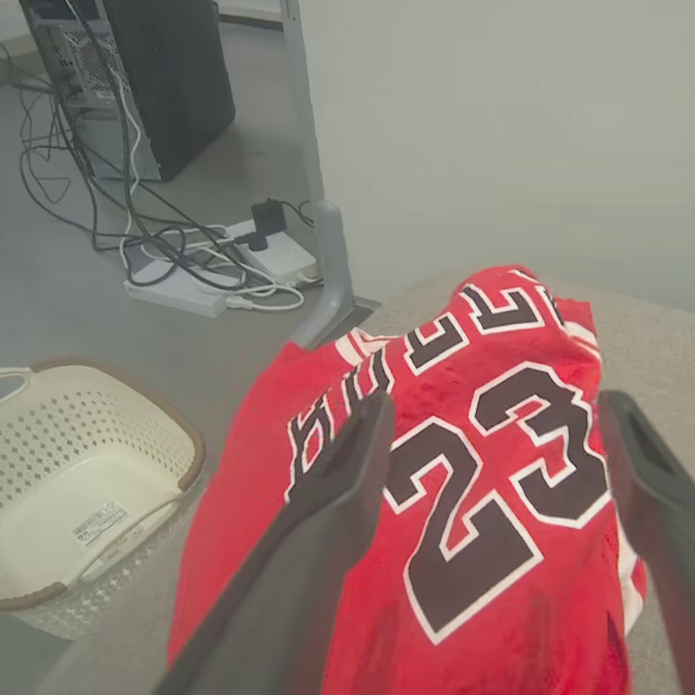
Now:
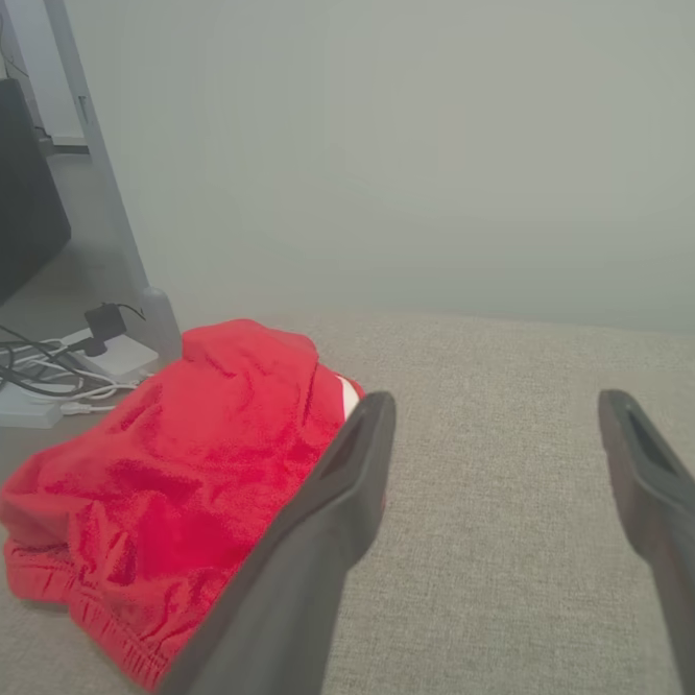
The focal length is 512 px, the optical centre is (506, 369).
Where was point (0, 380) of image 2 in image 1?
[171, 262]
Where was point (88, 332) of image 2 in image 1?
[251, 225]
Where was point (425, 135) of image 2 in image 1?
[658, 74]
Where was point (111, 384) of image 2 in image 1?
[271, 283]
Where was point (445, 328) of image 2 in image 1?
[676, 334]
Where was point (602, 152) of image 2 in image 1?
out of view
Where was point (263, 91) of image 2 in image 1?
[483, 0]
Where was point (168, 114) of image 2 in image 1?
[374, 15]
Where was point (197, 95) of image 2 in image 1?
out of view
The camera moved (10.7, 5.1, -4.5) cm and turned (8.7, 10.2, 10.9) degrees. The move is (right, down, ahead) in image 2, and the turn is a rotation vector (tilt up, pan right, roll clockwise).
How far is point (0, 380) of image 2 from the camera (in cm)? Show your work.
Match in image 1: (171, 262)
Lens distortion: too large to triangulate
Estimated depth ≈ 86.5 cm
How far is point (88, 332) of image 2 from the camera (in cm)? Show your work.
Match in image 1: (251, 225)
Lens distortion: too large to triangulate
Estimated depth ≈ 99.5 cm
